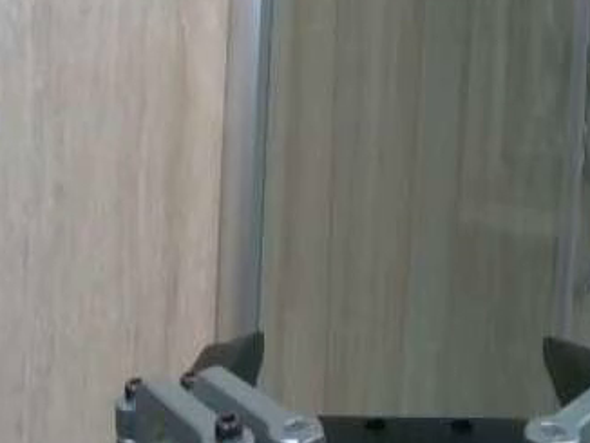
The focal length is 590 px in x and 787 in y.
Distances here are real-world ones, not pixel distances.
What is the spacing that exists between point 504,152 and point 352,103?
173 mm

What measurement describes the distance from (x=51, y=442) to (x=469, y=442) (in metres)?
0.48

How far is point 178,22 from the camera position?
2.005ft

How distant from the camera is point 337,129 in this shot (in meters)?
0.66

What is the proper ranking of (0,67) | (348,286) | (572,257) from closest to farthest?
1. (0,67)
2. (572,257)
3. (348,286)

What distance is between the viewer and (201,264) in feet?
2.25

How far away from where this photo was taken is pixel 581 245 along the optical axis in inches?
21.96

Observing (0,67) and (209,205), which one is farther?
(209,205)

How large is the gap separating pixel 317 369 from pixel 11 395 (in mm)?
316

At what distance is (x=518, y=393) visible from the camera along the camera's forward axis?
0.59m

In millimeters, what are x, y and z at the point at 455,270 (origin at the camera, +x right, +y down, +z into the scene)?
(173, 39, 617)

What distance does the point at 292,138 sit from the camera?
69.1 centimetres

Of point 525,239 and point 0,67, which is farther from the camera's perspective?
point 525,239

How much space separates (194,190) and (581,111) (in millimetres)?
415

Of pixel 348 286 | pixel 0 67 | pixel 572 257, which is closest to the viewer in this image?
pixel 0 67

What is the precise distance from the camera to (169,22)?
600 millimetres

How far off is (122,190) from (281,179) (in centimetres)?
19.4

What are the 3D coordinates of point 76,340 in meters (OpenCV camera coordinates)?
(-0.185, 0.075, 0.543)

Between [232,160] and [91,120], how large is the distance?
193mm

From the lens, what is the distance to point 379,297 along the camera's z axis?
25.77 inches

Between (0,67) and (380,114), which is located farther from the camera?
(380,114)

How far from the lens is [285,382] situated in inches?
27.95

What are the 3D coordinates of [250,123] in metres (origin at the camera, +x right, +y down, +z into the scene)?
(-0.049, -0.086, 0.686)
